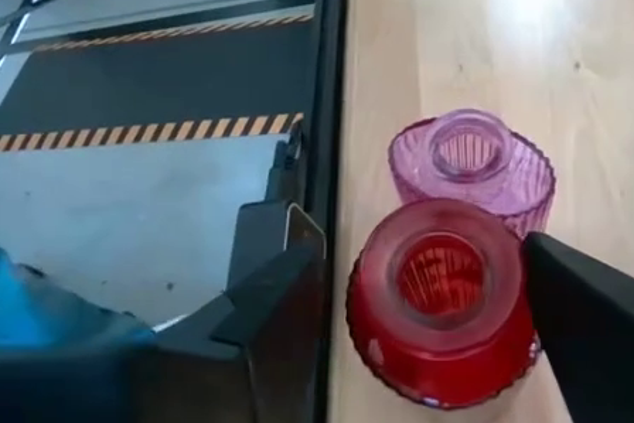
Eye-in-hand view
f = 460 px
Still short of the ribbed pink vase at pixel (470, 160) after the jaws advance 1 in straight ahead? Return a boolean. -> true
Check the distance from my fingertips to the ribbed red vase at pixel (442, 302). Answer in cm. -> approximately 1.5 cm
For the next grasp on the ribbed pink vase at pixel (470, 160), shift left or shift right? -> right
